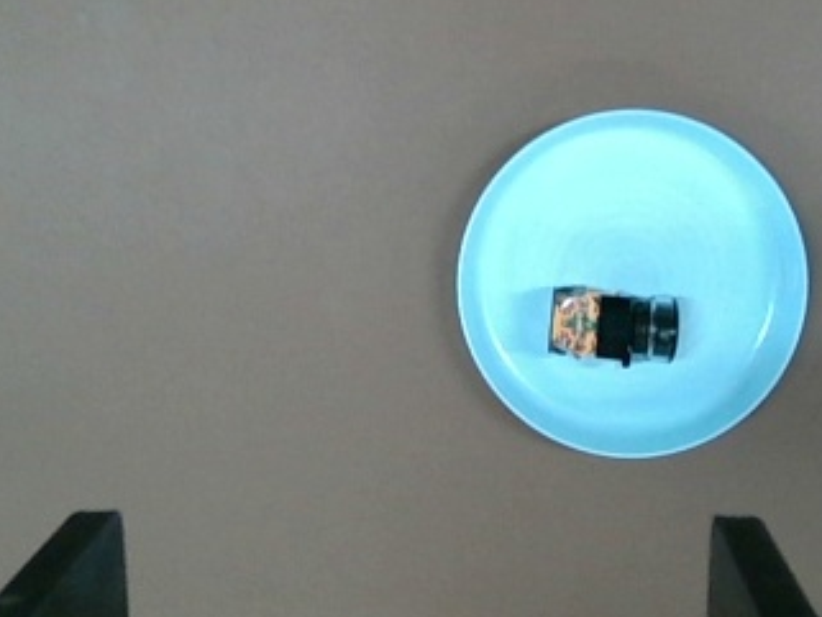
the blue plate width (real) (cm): 18.6
